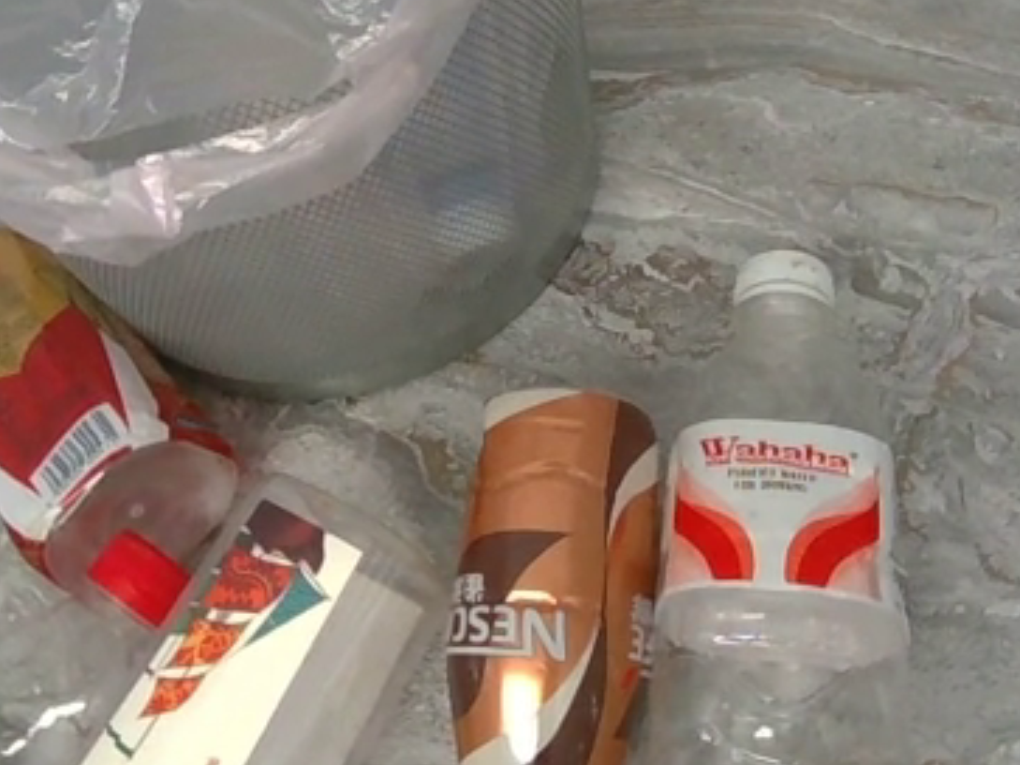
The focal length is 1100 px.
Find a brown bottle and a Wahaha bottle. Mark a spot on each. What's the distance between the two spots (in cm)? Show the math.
Brown bottle: pixel (535, 653), depth ~ 28.3 cm
Wahaha bottle: pixel (779, 538), depth ~ 28.1 cm
Offset across the image ~ 7.0 cm
Depth offset = 28.3 - 28.1 = 0.2 cm
Distance = sqrt(offset across the image**2 + depth offset**2) = sqrt(7.0**2 + 0.2**2) = 7.0 cm
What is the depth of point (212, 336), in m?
0.36
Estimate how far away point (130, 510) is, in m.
0.34
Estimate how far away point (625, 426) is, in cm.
31.6
